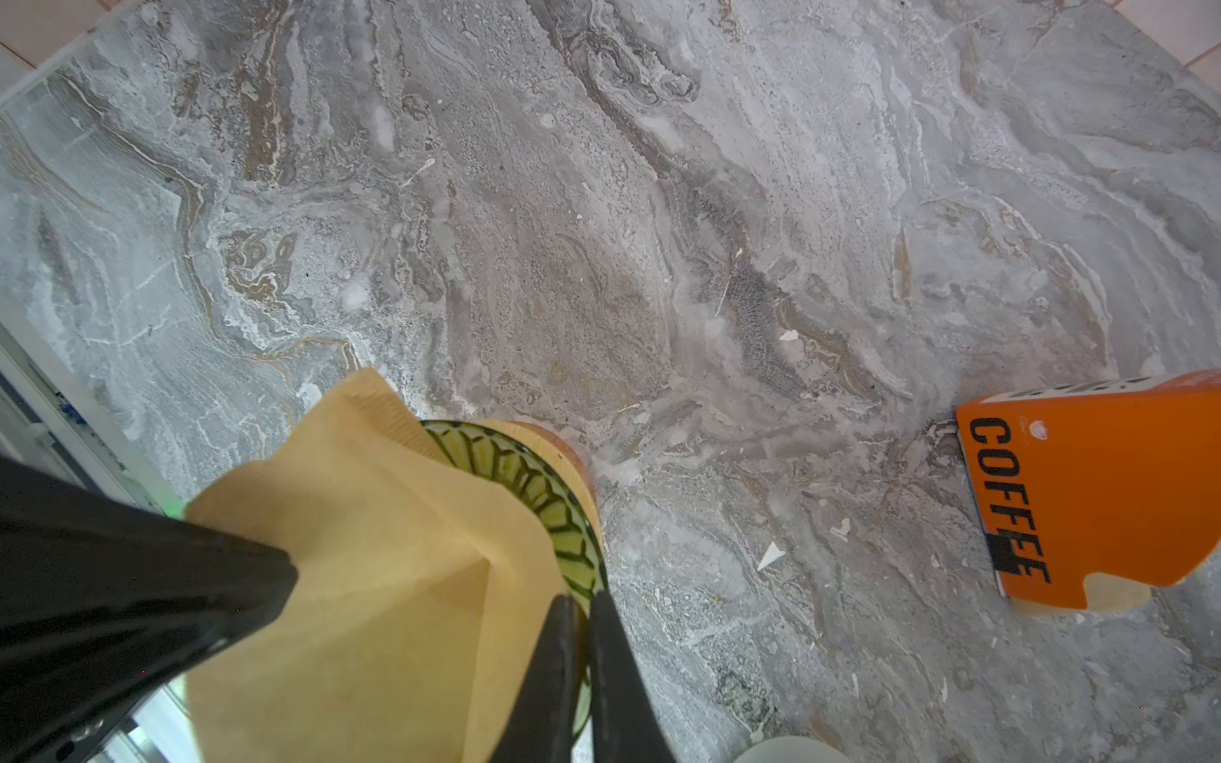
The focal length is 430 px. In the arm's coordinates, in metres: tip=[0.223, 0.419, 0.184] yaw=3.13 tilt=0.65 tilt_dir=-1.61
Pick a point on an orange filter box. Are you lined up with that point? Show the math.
Orange filter box: pixel (1062, 459)
Where the gripper would land if lowered vertically: (576, 617)
Gap right in the picture ≈ 0.259 m
Gap up in the picture ≈ 0.031 m
Picture right, in the arm's axes = (cos(yaw), sin(yaw)) = (cos(3.13), sin(3.13)) = (-1.000, 0.012)
Picture up, in the arm's axes = (-sin(yaw), cos(yaw)) = (-0.012, -1.000)
Move = gap right × picture right + gap up × picture up = 0.259 × (-1.000, 0.012) + 0.031 × (-0.012, -1.000) = (-0.259, -0.028) m
New position = tip + move = (0.223, 0.419) + (-0.259, -0.028) = (-0.036, 0.391) m
Distance to move = √((-0.259)² + (-0.028)²) = 0.261 m
Lined up (within 0.02 m)? 0.261 ≥ 0.02, so no
